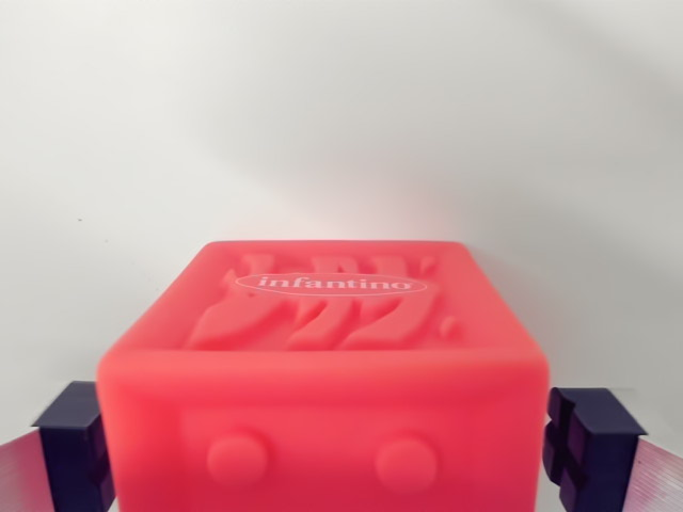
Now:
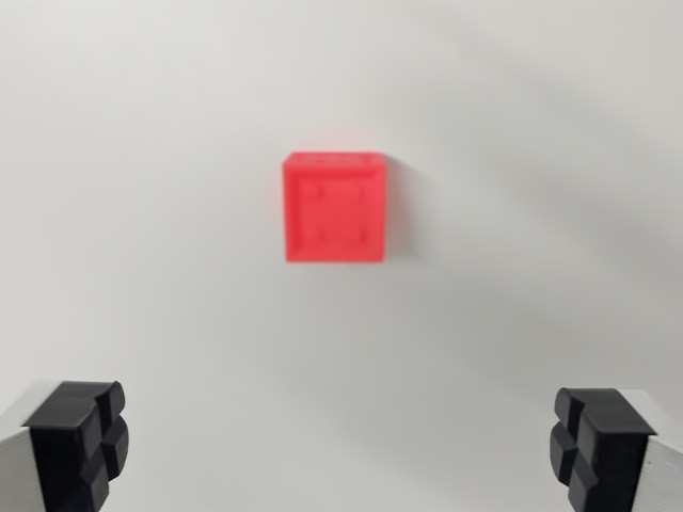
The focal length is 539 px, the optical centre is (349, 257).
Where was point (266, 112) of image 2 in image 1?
[119, 126]
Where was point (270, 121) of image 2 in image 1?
[135, 152]
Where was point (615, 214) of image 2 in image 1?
out of view
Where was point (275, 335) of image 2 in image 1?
out of view
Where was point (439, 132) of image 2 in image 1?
[653, 186]
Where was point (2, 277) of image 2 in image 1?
out of view
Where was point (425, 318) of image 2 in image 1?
out of view
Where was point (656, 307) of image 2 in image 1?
out of view
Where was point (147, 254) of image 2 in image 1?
out of view
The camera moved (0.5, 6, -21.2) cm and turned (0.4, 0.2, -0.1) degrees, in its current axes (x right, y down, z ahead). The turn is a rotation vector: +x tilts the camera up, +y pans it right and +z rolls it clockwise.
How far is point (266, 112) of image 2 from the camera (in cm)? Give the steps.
In image 1: (119, 126)
Lens distortion: small
Without the rotation = (119, 126) rotated by (-0.4, -0.2, 0.1) degrees = (117, 129)
Shift in x = 117 − 266 = -149 px
Pixels from centre = 117 − 349 = -232 px
Depth = (focal length × move right − pixels from centre × move ahead) / shift = (539 × 0.5 − (-232) × (-21.2)) / (-149) = (269.5 − 4918.4) / (-149) = -4648.9 / (-149) = 31.2 cm
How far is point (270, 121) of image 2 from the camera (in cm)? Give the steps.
In image 1: (135, 152)
Lens distortion: small
Without the rotation = (135, 152) rotated by (-0.4, -0.2, 0.1) degrees = (133, 155)
Shift in x = 133 − 270 = -137 px
Pixels from centre = 133 − 349 = -216 px
Depth = (focal length × move right − pixels from centre × move ahead) / shift = (539 × 0.5 − (-216) × (-21.2)) / (-137) = (269.5 − 4579.2) / (-137) = -4309.7 / (-137) = 31.5 cm
